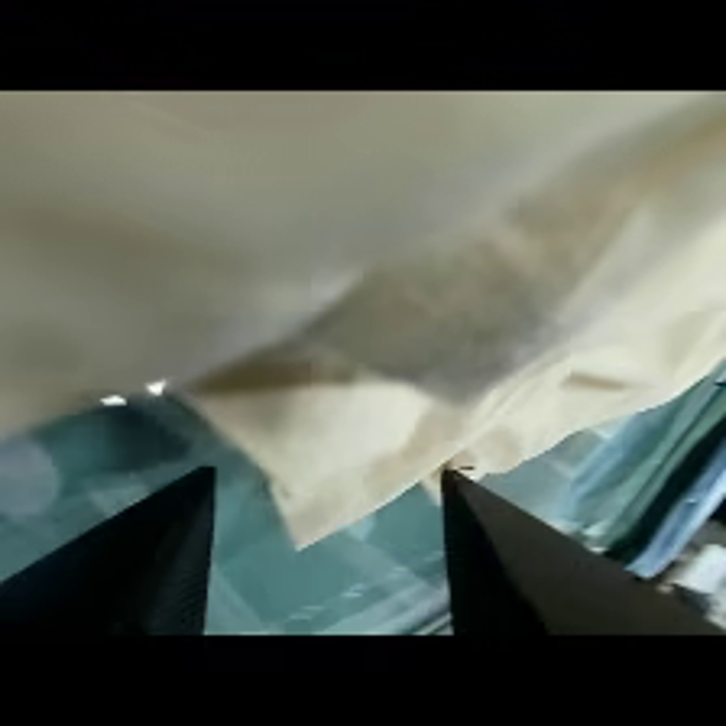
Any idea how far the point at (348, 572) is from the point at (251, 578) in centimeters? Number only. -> 6.4
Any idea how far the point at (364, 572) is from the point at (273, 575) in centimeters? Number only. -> 6.5
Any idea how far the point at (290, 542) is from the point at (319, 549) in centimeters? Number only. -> 2.2
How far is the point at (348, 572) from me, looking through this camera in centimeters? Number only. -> 29.3
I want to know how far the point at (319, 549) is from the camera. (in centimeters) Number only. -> 26.1
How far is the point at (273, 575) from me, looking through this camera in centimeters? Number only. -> 24.9
